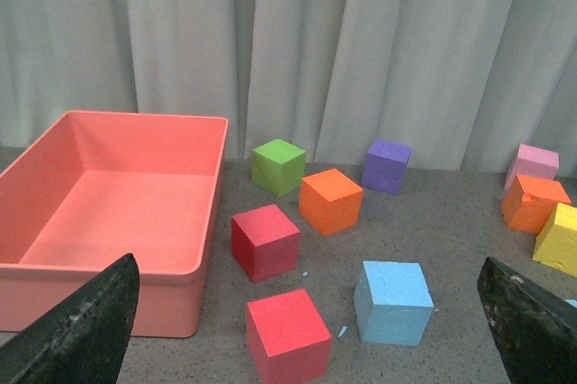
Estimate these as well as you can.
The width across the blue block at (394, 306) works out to 0.085 m.
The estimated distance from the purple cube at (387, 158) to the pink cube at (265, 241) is 0.284 m.
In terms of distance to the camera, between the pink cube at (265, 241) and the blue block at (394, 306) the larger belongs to the pink cube.
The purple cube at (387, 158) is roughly 0.061 m across.
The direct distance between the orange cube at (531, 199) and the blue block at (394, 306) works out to 0.331 m.
